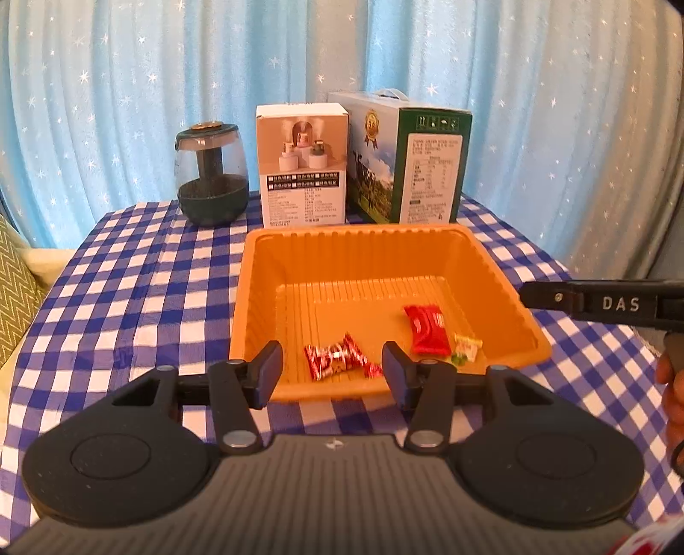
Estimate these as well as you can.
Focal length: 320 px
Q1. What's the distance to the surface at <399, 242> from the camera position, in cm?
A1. 37.5 centimeters.

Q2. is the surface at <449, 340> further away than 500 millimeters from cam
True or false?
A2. False.

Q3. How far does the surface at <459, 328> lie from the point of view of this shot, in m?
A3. 0.334 meters.

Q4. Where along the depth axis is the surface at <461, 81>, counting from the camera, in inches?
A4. 23.2 inches.

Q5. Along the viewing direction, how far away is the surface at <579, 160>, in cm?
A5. 70.2 centimeters.

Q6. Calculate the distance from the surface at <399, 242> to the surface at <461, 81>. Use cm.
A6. 49.8 centimeters.

